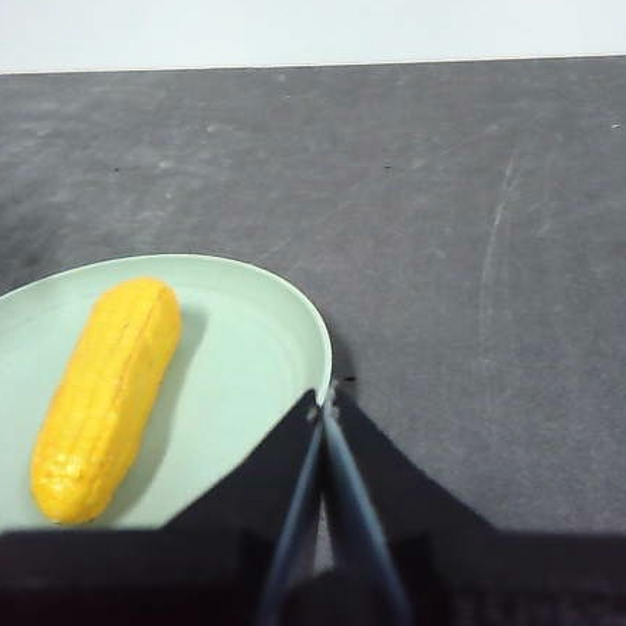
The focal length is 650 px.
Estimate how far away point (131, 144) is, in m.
0.590
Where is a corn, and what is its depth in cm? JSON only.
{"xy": [88, 442], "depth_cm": 24.2}
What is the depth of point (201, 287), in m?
0.363
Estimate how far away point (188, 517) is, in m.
0.081
